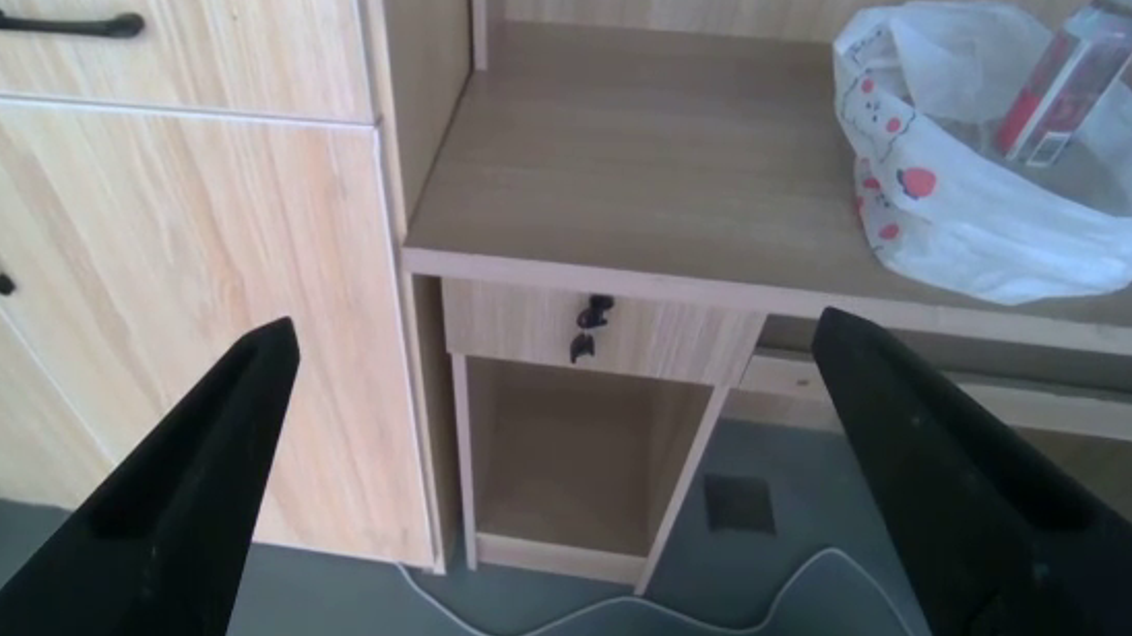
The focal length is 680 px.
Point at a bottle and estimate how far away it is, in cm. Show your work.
Position in the image: (1089, 54)
Edges: (1049, 47), (1104, 91)
Apparent span = √((1104 - 1049)² + (91 - 47)²) = 70 px
Actual span ≈ 5.6 cm
Distance from the camera = focal length × actual span / apparent span = 680 × 5.6 / 70 = 54.4 cm
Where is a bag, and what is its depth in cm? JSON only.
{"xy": [1000, 236], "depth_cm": 51.2}
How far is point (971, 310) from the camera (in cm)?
54.1
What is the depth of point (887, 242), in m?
0.569
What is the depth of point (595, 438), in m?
1.126
